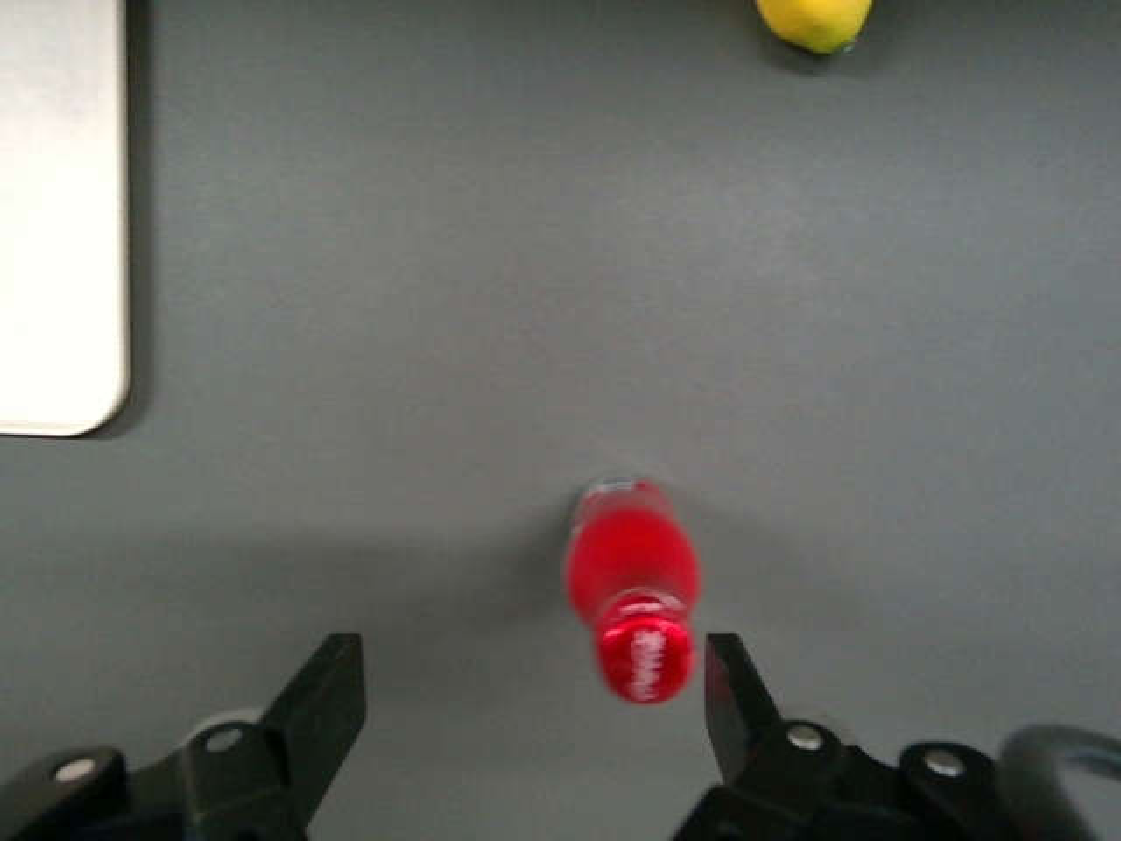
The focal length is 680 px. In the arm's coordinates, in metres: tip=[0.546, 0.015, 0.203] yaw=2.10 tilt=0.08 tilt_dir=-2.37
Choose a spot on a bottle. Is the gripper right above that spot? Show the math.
Bottle: pixel (633, 570)
Going straight down, the gripper lands at: (561, 501)
Gap right in the image ≈ 0.029 m
Gap up in the image ≈ 0.000 m
Image right, in the arm's axes = (cos(yaw), sin(yaw)) = (cos(2.10), sin(2.10)) = (-0.505, 0.863)
Image up, in the arm's axes = (-sin(yaw), cos(yaw)) = (-0.863, -0.505)
Move = gap right * image right + gap up * image up = 0.029 * (-0.505, 0.863) + 0.000 * (-0.863, -0.505) = (-0.015, 0.025) m
New position = tip + move = (0.546, 0.015) + (-0.015, 0.025) = (0.531, 0.040) m
Distance to move = sqrt((-0.015)^2 + 0.025^2) = 0.029 m
Lined up (within 0.02 m)? 0.029 >= 0.02, so no
